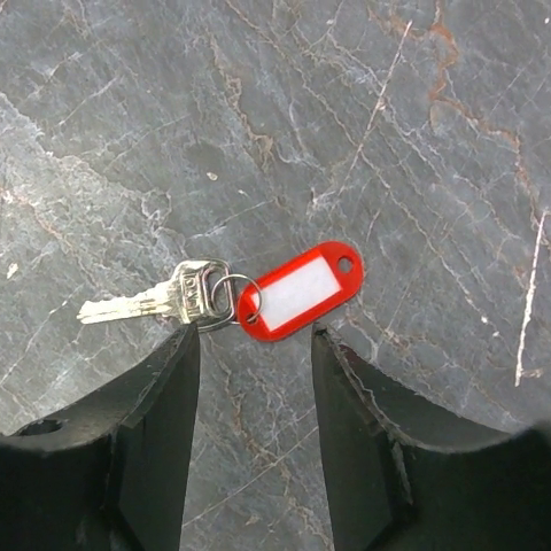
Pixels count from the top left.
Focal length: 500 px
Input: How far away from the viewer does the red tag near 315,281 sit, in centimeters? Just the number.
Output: 17.6
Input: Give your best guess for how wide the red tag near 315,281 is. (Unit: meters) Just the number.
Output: 0.022
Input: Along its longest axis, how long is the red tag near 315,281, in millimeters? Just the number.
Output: 49
